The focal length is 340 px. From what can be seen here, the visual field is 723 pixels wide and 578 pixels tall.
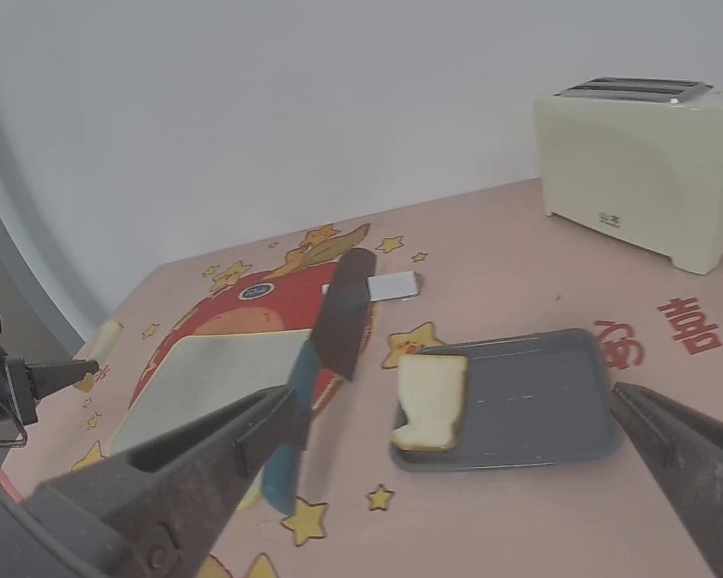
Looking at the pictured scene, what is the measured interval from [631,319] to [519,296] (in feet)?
0.36

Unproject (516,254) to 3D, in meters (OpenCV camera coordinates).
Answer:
(0.175, -0.036, 0.358)

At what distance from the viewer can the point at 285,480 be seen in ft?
0.76

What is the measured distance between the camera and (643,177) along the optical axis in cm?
21.4

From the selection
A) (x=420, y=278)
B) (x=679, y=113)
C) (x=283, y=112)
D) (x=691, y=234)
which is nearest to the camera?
(x=679, y=113)

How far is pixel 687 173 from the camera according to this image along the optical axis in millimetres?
174

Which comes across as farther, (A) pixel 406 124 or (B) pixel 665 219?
(A) pixel 406 124

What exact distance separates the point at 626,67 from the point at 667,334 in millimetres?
400

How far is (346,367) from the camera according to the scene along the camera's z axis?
1.073 ft

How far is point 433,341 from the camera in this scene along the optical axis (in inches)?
12.54

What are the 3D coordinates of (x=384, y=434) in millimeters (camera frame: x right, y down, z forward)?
(14, 117, 268)

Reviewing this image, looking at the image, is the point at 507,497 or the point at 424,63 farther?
the point at 424,63

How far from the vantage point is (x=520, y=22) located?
33.0 centimetres

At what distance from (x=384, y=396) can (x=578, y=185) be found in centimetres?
29.0

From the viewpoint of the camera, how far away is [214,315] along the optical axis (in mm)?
535

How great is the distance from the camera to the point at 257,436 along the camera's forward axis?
0.300ft

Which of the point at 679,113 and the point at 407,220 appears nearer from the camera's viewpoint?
the point at 679,113

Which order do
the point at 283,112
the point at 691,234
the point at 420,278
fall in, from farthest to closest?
the point at 283,112 > the point at 420,278 > the point at 691,234

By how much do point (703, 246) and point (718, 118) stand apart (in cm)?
11.8

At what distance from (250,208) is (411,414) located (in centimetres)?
54.4

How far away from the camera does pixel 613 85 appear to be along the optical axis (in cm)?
24.2

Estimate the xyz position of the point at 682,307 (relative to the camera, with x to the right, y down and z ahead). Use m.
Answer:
(0.268, 0.029, 0.207)

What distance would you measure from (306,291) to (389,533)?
32.9 centimetres
